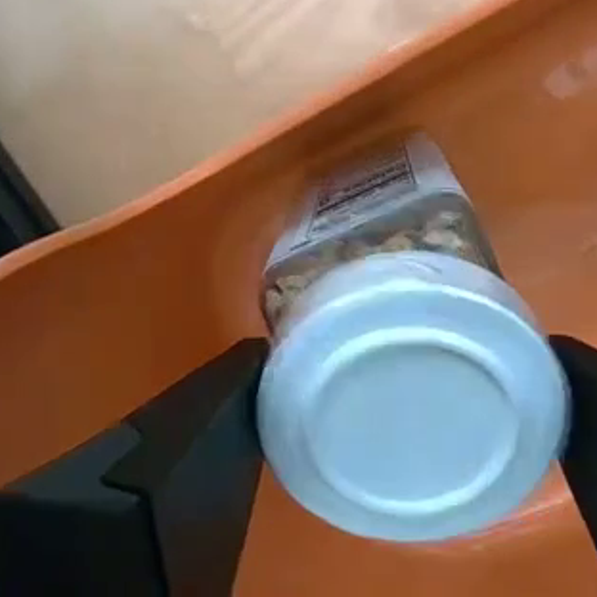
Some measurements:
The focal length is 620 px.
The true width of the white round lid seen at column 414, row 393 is 4.4 cm.
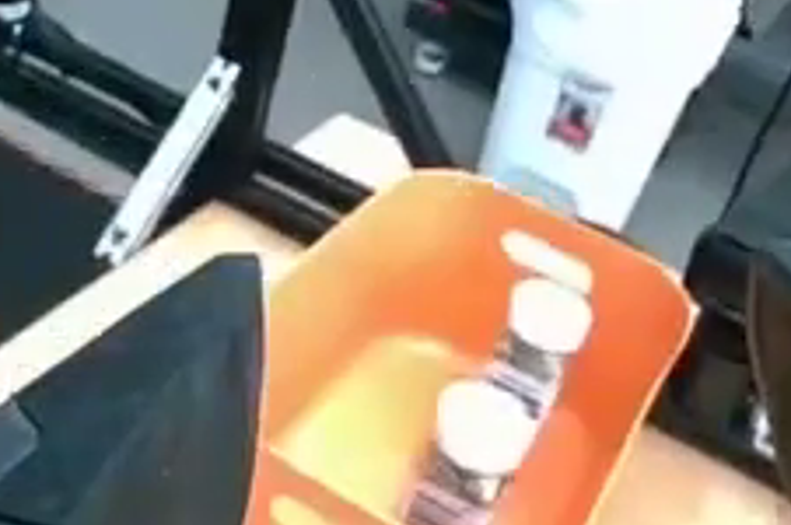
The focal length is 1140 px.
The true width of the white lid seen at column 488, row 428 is 4.4 cm.
